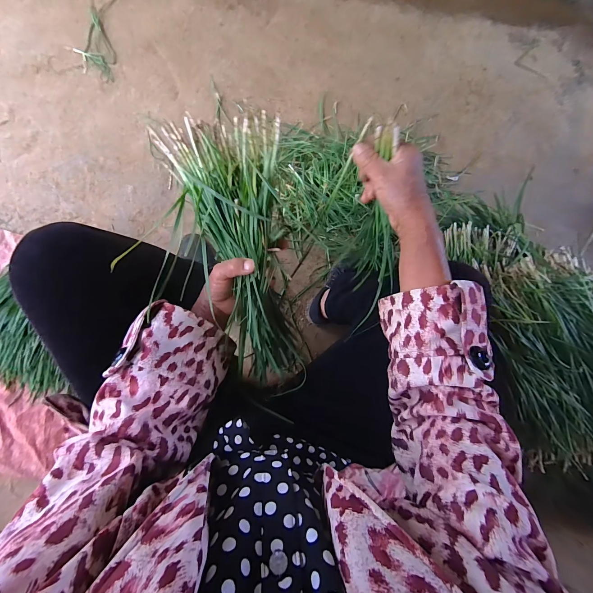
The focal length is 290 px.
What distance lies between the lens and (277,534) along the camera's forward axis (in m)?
0.22

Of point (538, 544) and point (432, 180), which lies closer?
point (538, 544)

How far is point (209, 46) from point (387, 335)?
0.96 m

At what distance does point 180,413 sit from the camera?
347mm

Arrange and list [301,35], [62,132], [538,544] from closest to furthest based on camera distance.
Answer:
[538,544] < [62,132] < [301,35]

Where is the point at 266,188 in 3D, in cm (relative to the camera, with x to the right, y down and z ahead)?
(-3.7, -13.4, 35.7)

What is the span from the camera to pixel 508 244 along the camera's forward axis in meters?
0.66

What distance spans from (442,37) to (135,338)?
125.3cm

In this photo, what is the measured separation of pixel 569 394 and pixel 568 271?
256 mm

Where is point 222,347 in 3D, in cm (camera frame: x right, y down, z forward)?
(-10.6, 7.3, 41.0)

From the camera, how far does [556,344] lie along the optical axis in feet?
1.84

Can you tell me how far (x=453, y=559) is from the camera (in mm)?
200

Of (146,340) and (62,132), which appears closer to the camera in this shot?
(146,340)

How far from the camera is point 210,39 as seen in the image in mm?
821

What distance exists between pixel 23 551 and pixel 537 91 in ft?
5.03

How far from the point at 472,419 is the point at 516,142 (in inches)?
41.90

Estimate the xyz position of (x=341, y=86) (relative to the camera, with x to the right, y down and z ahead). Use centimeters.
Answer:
(13.7, -63.5, 87.0)

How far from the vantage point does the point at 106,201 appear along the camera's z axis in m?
0.78

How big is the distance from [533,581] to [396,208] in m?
0.33

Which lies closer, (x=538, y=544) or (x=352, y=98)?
(x=538, y=544)

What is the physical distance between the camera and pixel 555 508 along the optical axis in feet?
1.96

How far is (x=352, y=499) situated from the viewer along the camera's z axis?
0.762 feet

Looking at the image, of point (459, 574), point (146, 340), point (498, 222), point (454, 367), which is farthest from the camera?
point (498, 222)
